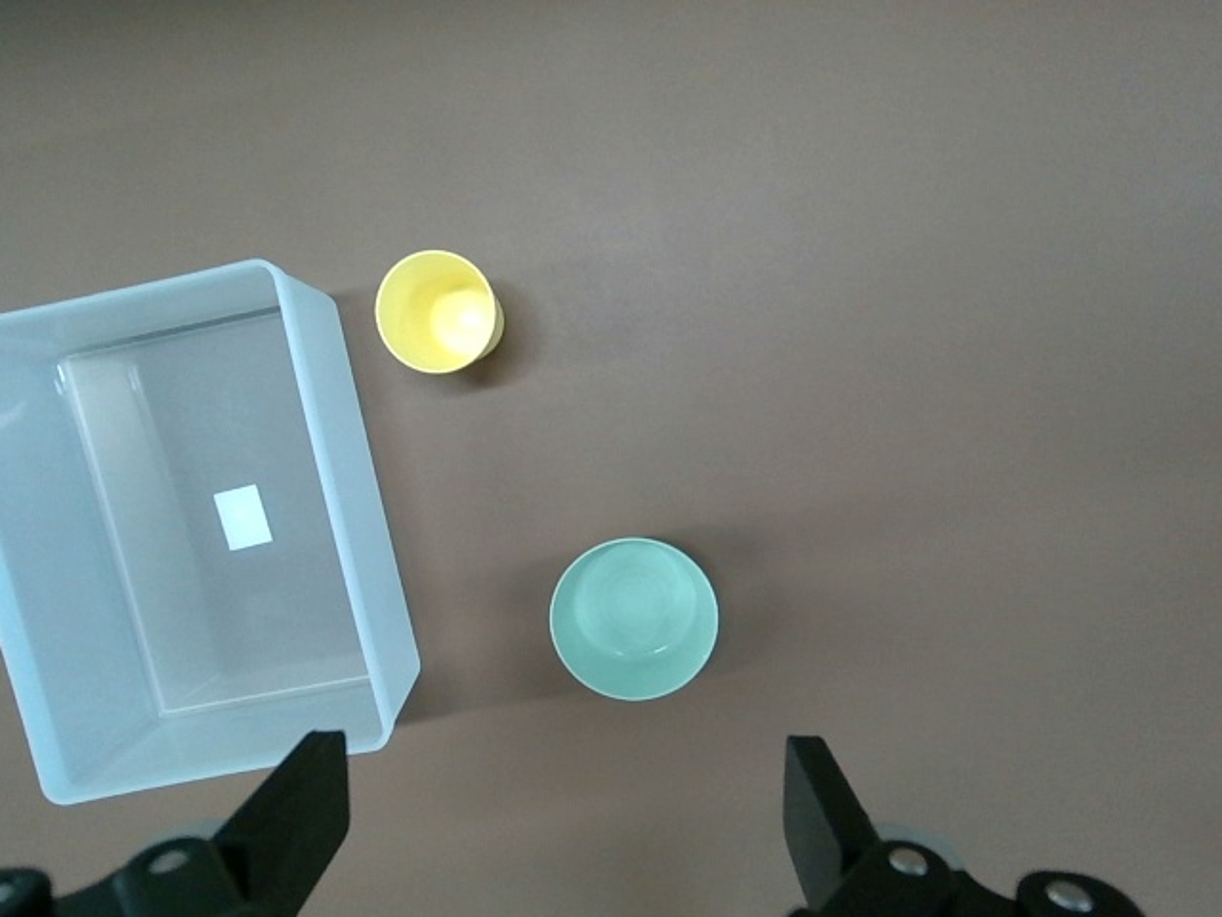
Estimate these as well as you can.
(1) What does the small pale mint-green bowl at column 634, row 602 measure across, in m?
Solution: 0.124 metres
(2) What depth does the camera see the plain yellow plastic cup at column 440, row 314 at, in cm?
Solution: 54.4 centimetres
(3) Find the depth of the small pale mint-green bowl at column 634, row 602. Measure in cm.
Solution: 57.4 centimetres
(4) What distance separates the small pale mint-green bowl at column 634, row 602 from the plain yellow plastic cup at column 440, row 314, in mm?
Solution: 262 millimetres
